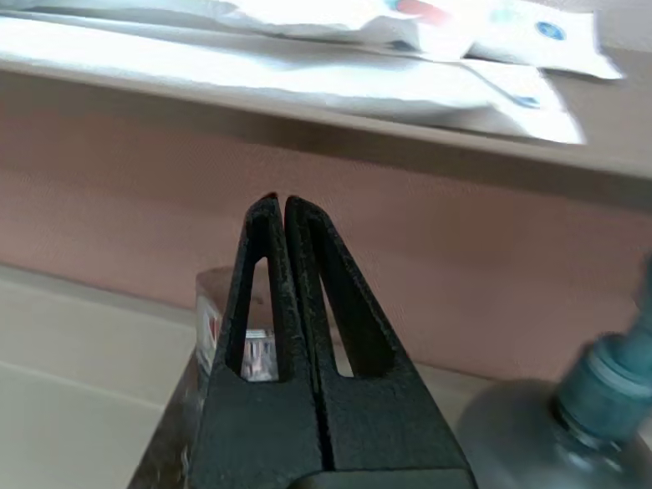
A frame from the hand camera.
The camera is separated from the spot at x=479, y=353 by 0.300 meters.
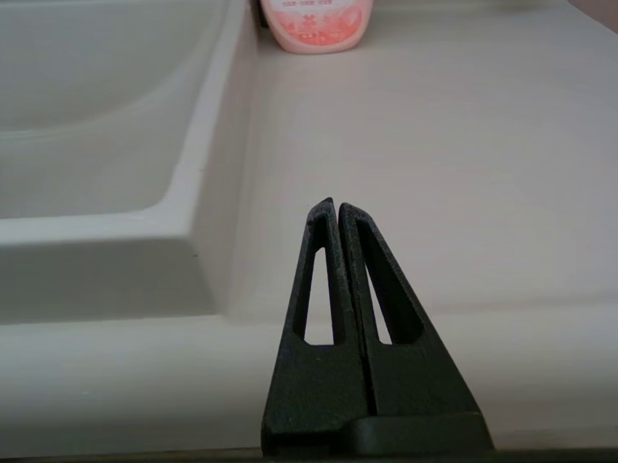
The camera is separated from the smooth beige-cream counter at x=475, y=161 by 0.283 meters.
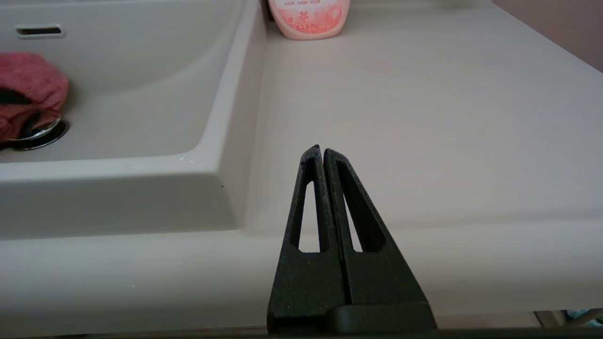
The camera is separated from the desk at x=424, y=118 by 0.285 meters.
